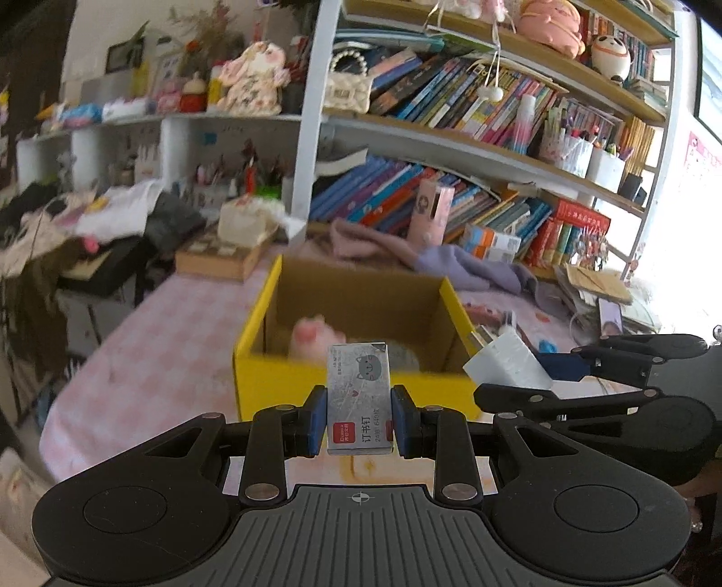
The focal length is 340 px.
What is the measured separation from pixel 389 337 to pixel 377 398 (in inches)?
14.37

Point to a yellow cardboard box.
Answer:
(289, 384)

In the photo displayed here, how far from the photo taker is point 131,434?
0.279 m

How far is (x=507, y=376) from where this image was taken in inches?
7.19

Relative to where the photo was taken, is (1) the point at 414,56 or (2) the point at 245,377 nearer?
(2) the point at 245,377

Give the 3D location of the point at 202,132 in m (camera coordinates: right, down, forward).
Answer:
(-0.506, -0.568, 0.866)

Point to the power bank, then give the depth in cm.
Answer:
(508, 364), 18.7 cm

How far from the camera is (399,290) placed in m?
0.467

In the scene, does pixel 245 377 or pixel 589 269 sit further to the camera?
pixel 589 269

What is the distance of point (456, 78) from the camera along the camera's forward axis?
2.080 ft

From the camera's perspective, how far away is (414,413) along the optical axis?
4.04 inches

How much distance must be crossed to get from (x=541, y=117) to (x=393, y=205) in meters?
0.458

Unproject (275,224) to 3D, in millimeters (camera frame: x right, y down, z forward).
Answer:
(-163, -163, 600)

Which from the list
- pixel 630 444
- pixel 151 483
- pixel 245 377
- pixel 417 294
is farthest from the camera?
pixel 417 294

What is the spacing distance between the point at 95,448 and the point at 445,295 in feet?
1.546

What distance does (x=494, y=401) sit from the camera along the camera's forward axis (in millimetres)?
180

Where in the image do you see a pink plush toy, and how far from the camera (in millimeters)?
(312, 337), 361 millimeters

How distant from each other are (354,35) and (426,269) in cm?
53.9

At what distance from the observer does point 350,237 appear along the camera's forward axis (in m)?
0.701

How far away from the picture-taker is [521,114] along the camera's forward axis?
25.12 inches
